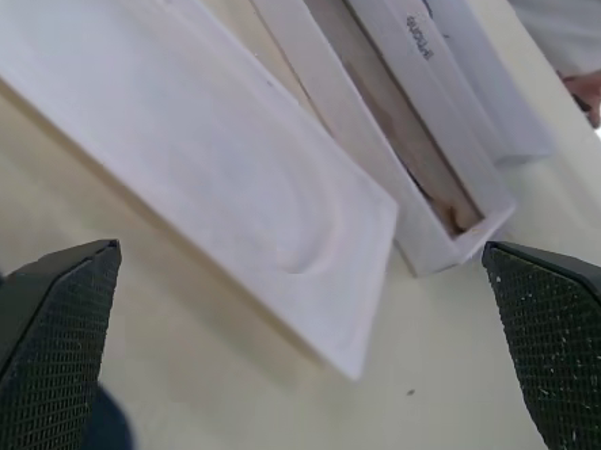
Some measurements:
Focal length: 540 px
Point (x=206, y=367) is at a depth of 15.2 cm.
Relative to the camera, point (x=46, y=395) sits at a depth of 6.6 cm.
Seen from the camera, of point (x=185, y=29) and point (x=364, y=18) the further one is point (x=364, y=18).
